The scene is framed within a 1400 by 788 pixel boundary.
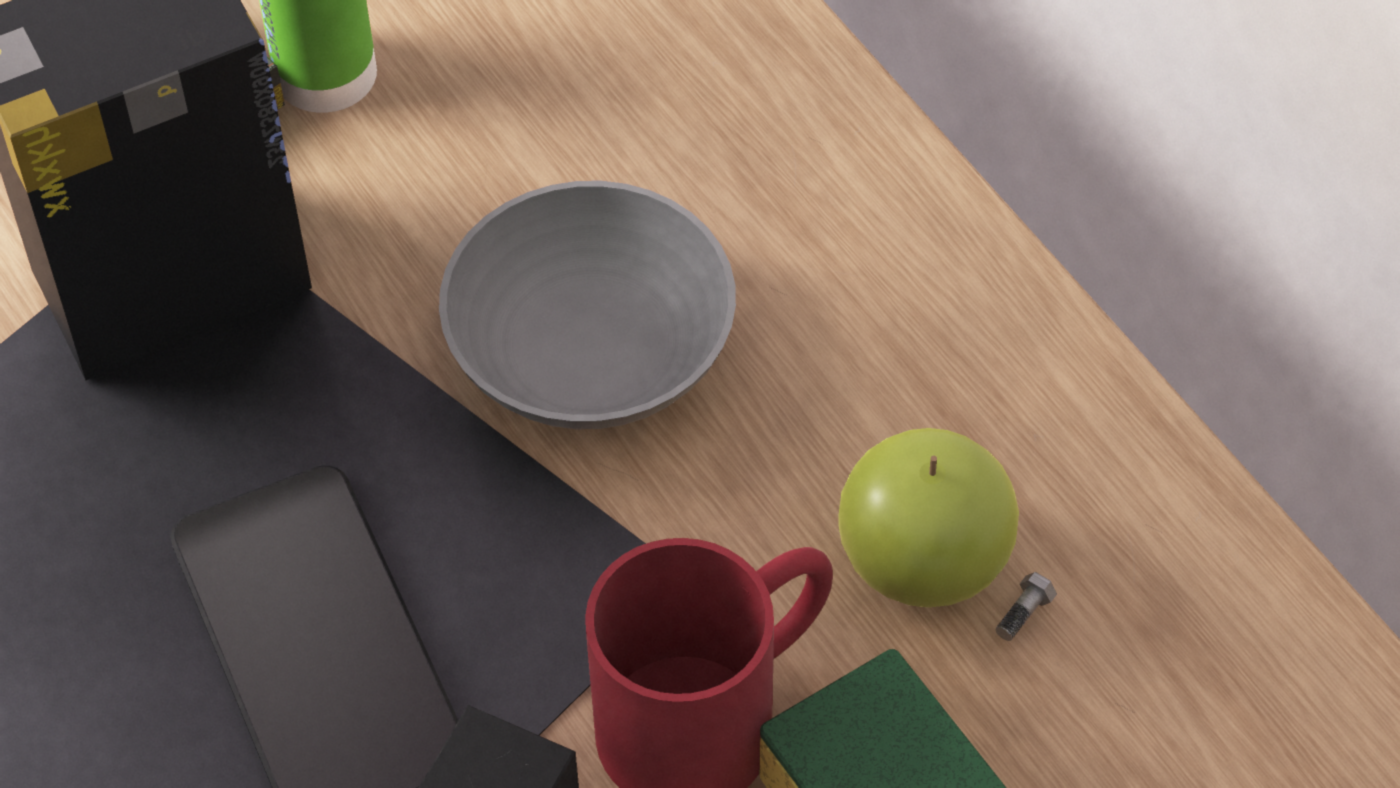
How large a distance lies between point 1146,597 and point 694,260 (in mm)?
231

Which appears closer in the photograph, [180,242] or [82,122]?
[82,122]

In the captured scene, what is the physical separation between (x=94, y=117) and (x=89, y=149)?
0.055ft

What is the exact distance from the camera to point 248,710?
1171 mm

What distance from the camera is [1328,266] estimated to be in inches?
52.91

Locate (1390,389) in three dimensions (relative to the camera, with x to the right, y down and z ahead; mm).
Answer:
(300, -2, 1348)

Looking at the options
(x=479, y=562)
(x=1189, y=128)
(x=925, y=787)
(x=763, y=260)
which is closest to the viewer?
(x=925, y=787)

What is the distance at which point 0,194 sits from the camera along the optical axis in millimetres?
1323

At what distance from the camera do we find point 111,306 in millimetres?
1237

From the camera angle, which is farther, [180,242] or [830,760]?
[180,242]

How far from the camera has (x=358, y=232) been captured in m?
1.310

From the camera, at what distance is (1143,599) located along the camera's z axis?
1.205m

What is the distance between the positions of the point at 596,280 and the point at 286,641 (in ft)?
0.685

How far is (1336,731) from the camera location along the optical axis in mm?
1171

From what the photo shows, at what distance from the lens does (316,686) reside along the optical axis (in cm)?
117.7

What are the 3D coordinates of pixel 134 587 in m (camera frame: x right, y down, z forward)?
(-0.221, 0.075, 1.212)

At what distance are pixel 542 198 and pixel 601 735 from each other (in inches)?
9.73
